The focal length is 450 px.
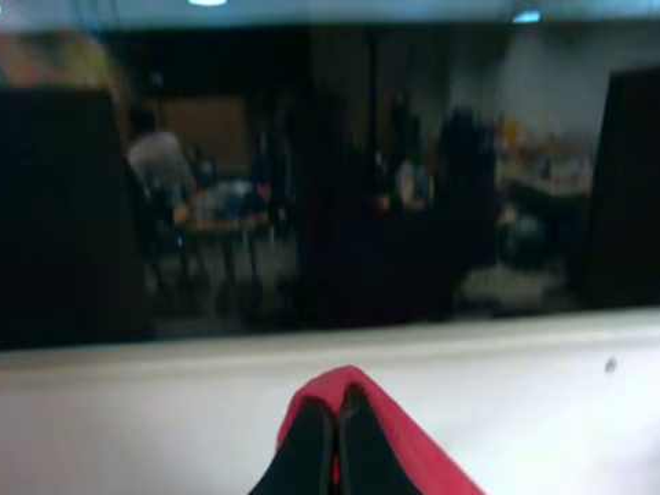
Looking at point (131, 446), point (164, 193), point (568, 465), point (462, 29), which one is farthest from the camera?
point (568, 465)

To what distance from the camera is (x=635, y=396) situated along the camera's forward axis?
2.247 feet

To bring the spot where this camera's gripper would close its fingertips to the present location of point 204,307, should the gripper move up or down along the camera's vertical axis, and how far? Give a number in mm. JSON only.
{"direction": "down", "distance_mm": 55}

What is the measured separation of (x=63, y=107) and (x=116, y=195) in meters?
0.124

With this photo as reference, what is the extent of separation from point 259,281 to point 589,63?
53.2 cm

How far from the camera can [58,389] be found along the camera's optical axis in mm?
639

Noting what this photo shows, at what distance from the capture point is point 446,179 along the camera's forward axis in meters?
0.612

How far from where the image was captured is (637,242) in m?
0.649

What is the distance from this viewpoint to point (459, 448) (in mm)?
703

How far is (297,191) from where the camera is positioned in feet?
2.014

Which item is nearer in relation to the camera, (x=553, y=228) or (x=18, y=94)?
(x=18, y=94)

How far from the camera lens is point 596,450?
0.716 meters

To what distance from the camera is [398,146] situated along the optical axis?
1.957 feet

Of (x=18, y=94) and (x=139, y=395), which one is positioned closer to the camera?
(x=18, y=94)

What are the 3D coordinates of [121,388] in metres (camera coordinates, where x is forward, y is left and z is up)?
(0.642, 0.298, -0.202)

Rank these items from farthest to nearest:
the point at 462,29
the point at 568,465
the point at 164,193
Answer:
the point at 568,465, the point at 164,193, the point at 462,29

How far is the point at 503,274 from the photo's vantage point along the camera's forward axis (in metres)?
0.662

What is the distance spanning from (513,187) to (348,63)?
0.282m

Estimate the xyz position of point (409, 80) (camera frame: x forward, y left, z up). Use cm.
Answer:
(56.9, -10.1, 21.4)

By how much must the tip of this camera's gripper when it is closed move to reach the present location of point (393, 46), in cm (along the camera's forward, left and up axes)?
(45.9, -7.8, 28.5)

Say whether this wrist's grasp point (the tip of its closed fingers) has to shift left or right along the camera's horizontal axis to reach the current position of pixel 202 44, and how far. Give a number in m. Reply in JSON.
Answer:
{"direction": "left", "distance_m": 0.157}

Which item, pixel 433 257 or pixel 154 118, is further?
pixel 433 257

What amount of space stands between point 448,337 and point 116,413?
501mm

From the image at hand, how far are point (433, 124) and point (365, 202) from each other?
138 millimetres

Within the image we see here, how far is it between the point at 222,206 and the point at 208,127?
107 millimetres

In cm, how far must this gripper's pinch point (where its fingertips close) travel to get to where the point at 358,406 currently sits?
1.7

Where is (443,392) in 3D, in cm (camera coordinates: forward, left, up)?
(66.6, -17.1, -21.8)
